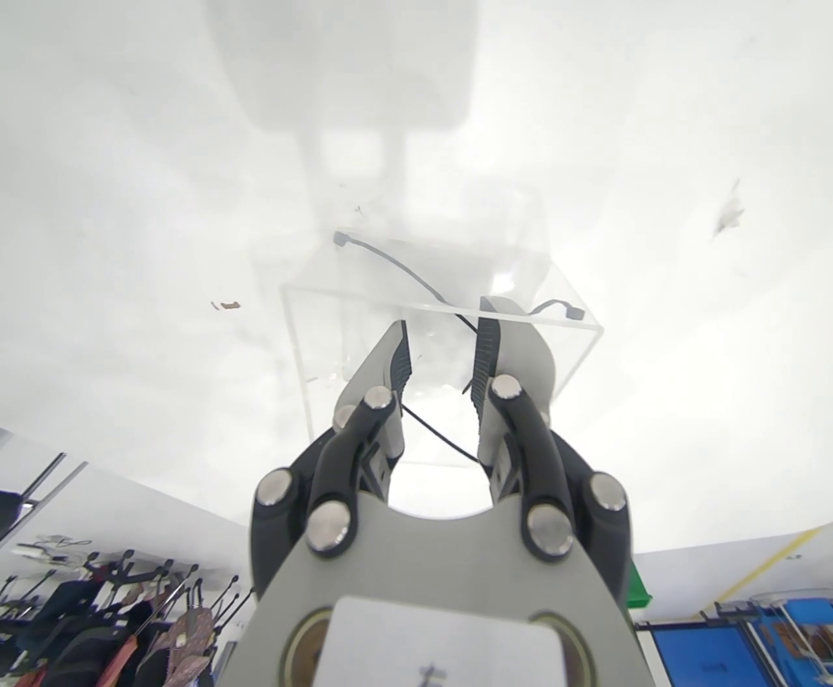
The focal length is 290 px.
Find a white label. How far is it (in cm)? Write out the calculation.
Pixel: (377, 643)
Endpoints: (325, 641), (559, 641)
Span in the image = 559 - 325 = 234 px
True span ~ 3.6 cm
Depth = focal length * true span / span in the image = 290 * 3.6 / 234 = 4.5 cm
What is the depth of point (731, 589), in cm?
332.2
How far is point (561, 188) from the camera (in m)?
0.102
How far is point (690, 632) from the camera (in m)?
3.960
